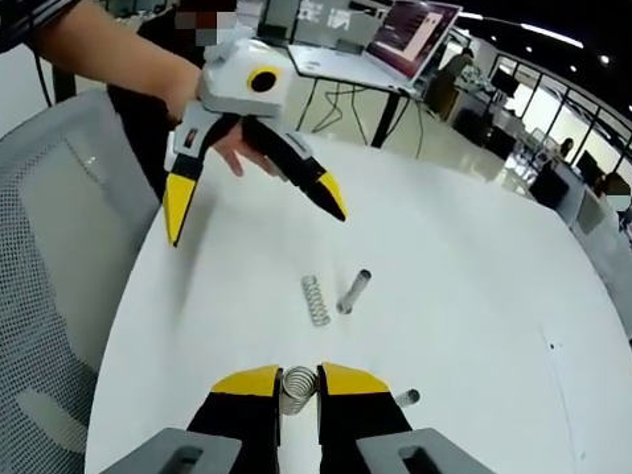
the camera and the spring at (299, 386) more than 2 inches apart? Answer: yes
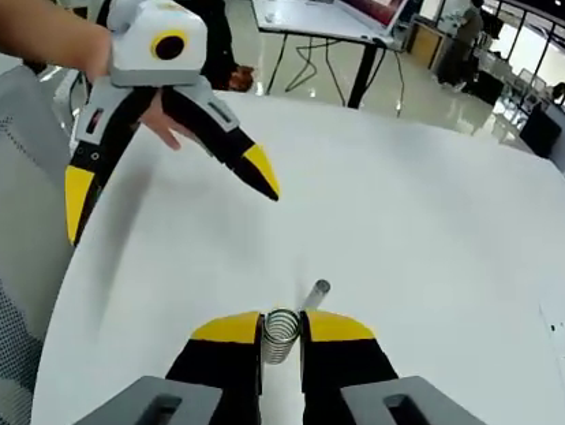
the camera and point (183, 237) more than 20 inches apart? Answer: no
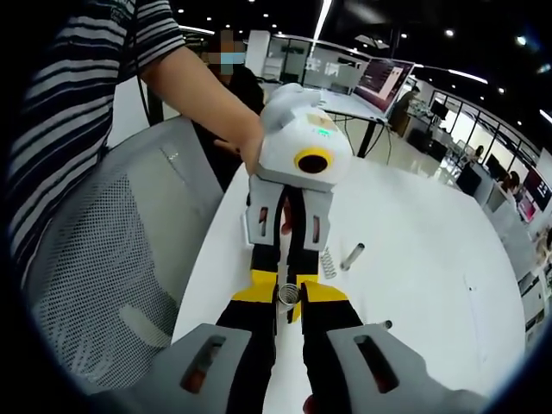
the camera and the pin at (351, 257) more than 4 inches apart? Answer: yes
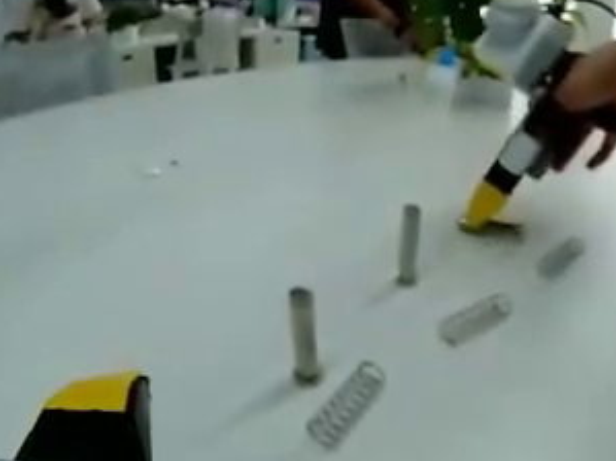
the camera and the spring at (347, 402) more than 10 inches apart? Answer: no
